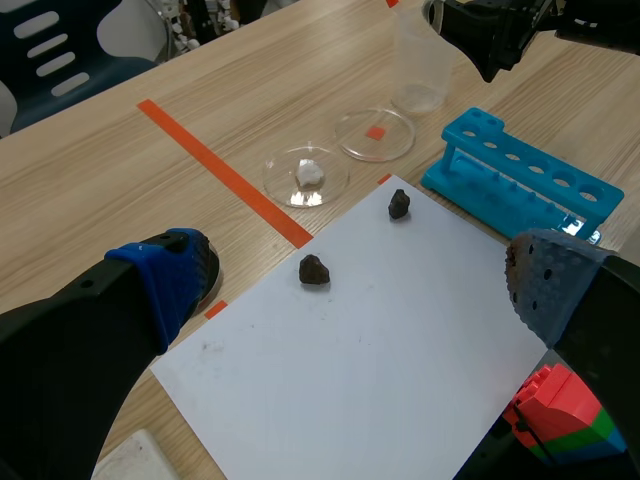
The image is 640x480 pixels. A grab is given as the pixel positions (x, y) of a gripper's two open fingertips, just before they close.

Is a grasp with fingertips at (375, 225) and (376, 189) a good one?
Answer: No

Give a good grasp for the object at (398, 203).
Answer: [[378, 205], [418, 212]]

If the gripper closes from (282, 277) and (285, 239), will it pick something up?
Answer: No

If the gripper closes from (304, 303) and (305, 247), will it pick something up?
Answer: Yes

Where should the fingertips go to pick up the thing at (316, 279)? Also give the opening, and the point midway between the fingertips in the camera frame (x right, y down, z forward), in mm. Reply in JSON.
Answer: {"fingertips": [[285, 278], [343, 271]], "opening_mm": 52, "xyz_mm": [-8, 25, 348]}

